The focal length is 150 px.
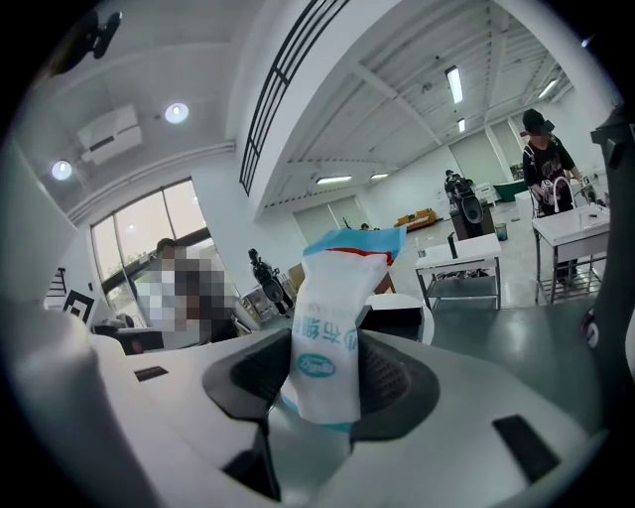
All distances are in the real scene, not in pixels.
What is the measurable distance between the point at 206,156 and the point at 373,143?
16.280ft

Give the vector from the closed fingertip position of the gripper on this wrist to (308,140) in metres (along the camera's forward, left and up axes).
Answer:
(2.179, 0.236, 2.128)

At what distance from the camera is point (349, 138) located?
8.796 feet

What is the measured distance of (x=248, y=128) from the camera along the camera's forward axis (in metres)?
2.673

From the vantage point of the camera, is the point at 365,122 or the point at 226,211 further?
the point at 226,211

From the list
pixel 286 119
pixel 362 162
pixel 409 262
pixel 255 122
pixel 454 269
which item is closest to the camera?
pixel 454 269

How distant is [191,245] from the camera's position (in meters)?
3.460

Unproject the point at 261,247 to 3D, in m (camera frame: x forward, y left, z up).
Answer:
(4.255, 1.774, 0.278)

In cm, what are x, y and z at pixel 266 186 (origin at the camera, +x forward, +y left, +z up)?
(268.3, 107.7, 138.4)

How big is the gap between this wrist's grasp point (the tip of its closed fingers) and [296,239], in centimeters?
489.9

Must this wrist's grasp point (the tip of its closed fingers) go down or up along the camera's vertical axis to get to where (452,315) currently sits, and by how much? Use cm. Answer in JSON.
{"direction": "down", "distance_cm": 51.7}

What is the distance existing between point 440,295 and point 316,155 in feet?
10.814

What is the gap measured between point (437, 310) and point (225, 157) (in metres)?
6.355

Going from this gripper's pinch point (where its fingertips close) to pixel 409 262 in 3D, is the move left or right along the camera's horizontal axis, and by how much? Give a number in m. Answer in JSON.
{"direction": "right", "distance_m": 2.159}

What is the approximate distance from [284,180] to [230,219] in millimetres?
1971

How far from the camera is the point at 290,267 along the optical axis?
458.6 cm

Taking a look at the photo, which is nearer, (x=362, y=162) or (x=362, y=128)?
(x=362, y=128)

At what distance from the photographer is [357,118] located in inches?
82.79

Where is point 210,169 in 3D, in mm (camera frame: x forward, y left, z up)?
(3668, 3440, 2730)

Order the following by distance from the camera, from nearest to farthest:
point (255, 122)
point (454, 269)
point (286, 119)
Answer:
1. point (454, 269)
2. point (286, 119)
3. point (255, 122)

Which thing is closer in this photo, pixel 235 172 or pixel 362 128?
pixel 362 128

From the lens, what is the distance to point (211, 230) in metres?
3.622

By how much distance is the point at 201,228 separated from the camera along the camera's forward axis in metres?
3.633

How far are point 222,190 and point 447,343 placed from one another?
222.68 inches

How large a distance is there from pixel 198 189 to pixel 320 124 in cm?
391.3

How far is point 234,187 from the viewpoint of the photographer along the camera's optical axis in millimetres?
4021

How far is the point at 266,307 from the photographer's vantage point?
11.680 ft
